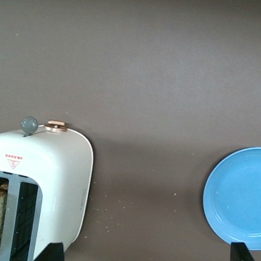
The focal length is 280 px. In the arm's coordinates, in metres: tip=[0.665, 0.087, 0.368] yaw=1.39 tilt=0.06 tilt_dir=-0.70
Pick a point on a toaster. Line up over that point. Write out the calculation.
Toaster: pixel (33, 190)
Going straight down, the gripper lands at: (166, 147)
Gap right in the picture ≈ -0.187 m
Gap up in the picture ≈ -0.037 m
Picture right, in the arm's axes = (cos(yaw), sin(yaw)) = (cos(1.39), sin(1.39)) = (0.180, 0.984)
Picture up, in the arm's axes = (-sin(yaw), cos(yaw)) = (-0.984, 0.180)
Move = gap right × picture right + gap up × picture up = -0.187 × (0.180, 0.984) + (-0.037) × (-0.984, 0.180) = (0.003, -0.191) m
New position = tip + move = (0.665, 0.087) + (0.003, -0.191) = (0.668, -0.104) m
Distance to move = √(0.003² + (-0.191)²) = 0.191 m
Lined up to begin with (within 0.02 m)? 0.191 ≥ 0.02, so no
